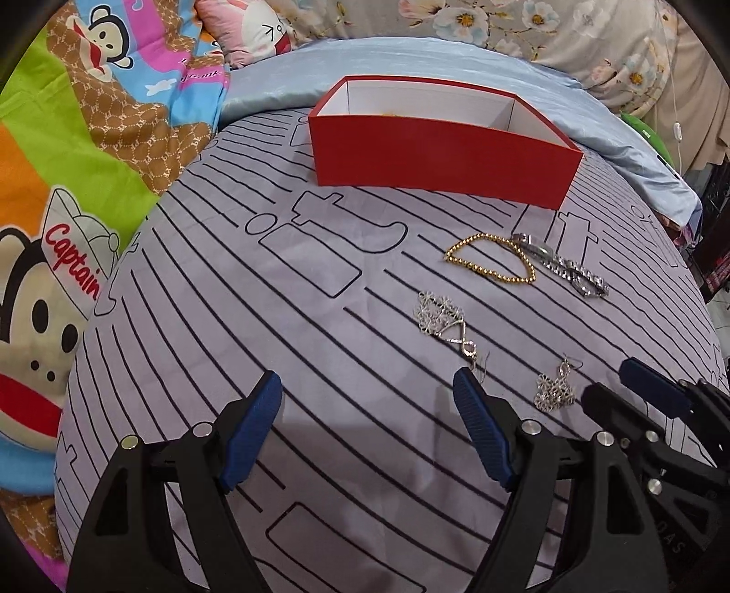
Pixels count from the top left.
Looking at this photo, what's the depth of point (363, 327)?
a: 15.4 cm b: 37.1 cm c: 57.7 cm d: 23.9 cm
a
How far away does point (557, 320) sit from the point where this was shot?
a: 95.2 cm b: 15.1 cm c: 27.9 cm d: 51.6 cm
b
is point (439, 501) nearer to camera compared to point (476, 213)
a: Yes b: No
a
How far does point (355, 318) lie from the point of view of this shot?
a: 11.0 cm b: 22.3 cm c: 15.7 cm
c
How much distance lies between point (363, 327) and point (382, 504), point to point?
a: 18.5 cm b: 4.7 cm c: 36.4 cm d: 9.4 cm
d
How far back is point (568, 171) relative to point (382, 504), as seen by the camera?
a: 4.2 cm b: 13.3 cm c: 7.5 cm d: 2.4 cm
c
